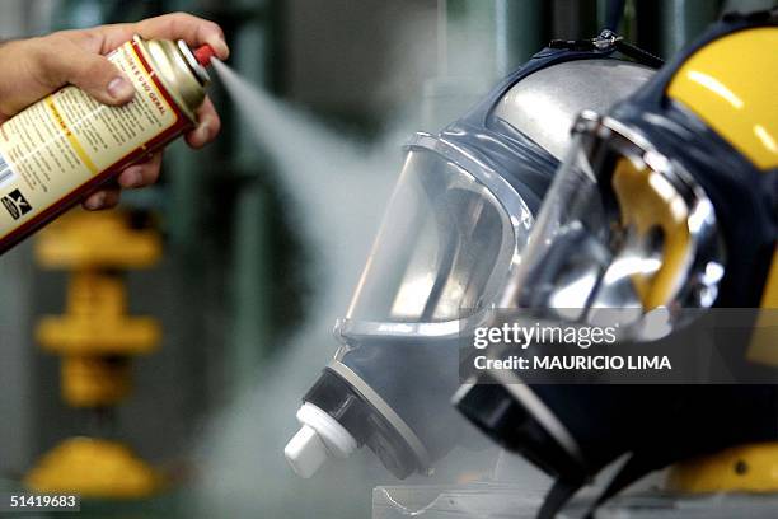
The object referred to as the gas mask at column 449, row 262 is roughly 0.3 m long.
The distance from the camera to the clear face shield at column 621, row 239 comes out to 1.1 m.
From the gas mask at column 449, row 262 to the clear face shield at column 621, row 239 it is 0.2 m.
